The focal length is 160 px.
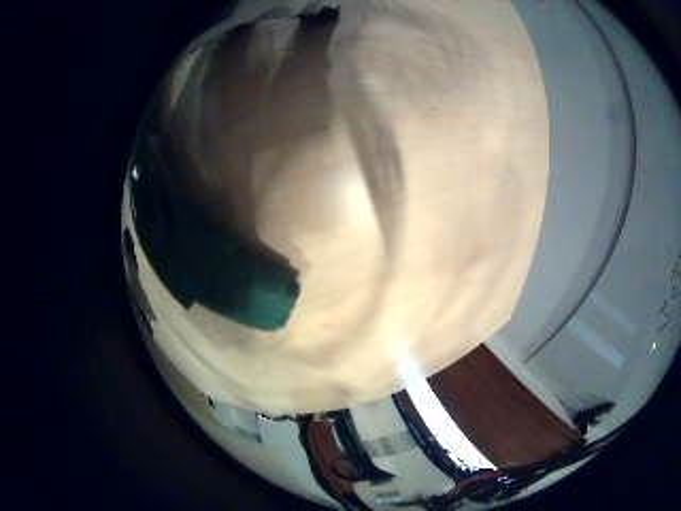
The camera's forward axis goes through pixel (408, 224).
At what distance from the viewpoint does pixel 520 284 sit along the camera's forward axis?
209mm

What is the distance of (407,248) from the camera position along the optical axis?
0.294 ft

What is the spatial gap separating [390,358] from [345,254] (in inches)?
5.18

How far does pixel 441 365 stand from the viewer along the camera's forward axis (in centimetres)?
20.0

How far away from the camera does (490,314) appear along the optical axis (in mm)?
193

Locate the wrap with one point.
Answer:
[213, 267]

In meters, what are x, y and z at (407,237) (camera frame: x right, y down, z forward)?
(-0.001, 0.007, 0.087)

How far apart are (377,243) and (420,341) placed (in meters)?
0.124

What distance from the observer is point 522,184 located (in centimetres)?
12.1

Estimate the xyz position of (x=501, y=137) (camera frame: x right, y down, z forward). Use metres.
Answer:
(0.064, -0.061, 0.092)

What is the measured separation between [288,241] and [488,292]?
0.614 ft

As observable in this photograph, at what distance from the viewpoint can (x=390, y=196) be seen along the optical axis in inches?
2.95

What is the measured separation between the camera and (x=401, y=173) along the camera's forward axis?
7.3cm

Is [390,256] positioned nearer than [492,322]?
Yes

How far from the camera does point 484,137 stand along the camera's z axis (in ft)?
0.283

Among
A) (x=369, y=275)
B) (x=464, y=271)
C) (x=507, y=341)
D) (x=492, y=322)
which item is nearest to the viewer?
(x=369, y=275)

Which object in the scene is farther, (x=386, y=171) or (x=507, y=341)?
(x=507, y=341)

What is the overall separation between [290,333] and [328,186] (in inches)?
3.85
